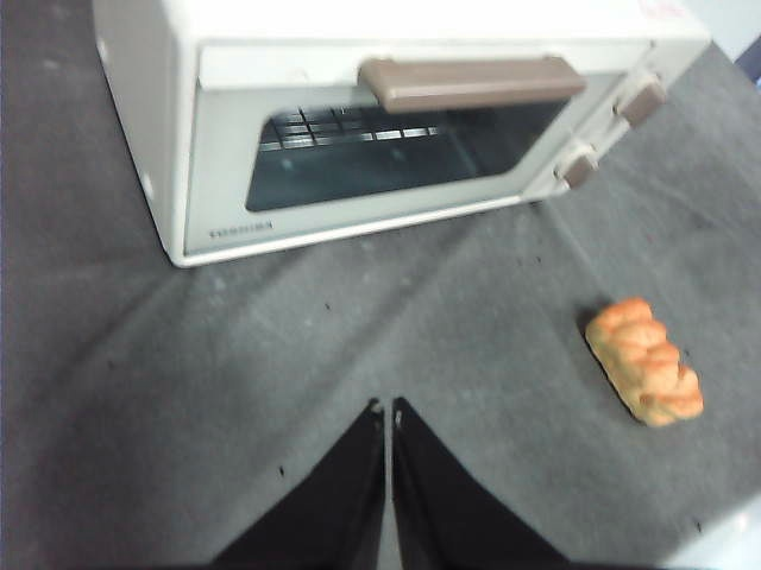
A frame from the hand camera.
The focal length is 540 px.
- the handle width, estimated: 0.026 meters.
